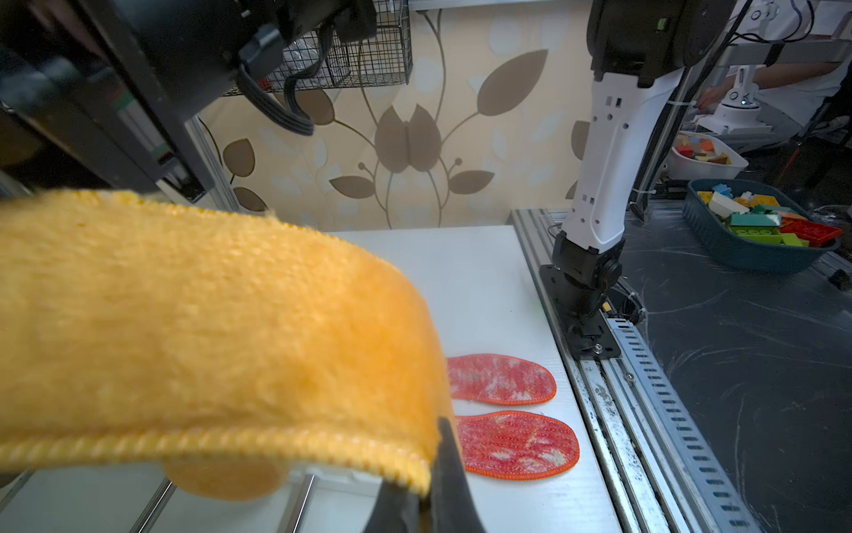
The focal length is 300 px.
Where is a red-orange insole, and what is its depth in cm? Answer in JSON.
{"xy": [489, 378], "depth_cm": 42.9}
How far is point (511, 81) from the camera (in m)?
0.598
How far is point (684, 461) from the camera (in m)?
0.345
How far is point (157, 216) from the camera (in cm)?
6.6
